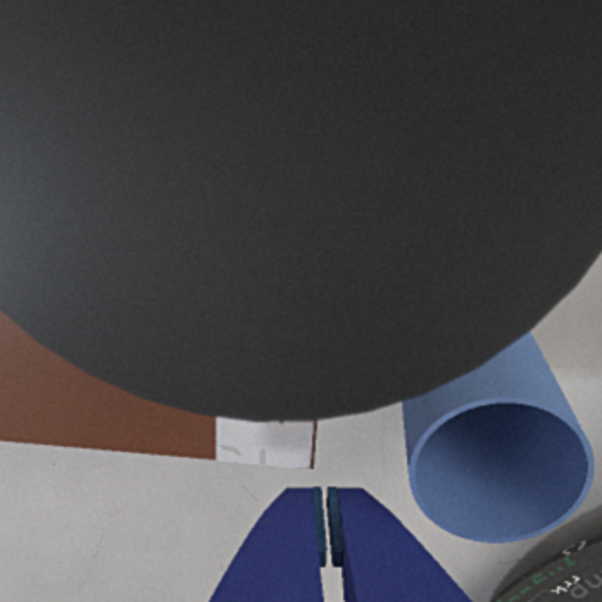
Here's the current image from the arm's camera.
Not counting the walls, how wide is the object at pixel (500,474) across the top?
~1.2 inches
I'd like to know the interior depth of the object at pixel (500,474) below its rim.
~2.0 inches
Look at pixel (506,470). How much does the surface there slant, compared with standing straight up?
~1°
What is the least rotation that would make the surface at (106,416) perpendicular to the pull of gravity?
~0°
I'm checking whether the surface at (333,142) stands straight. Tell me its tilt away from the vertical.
~90°
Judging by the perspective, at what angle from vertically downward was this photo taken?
~25°
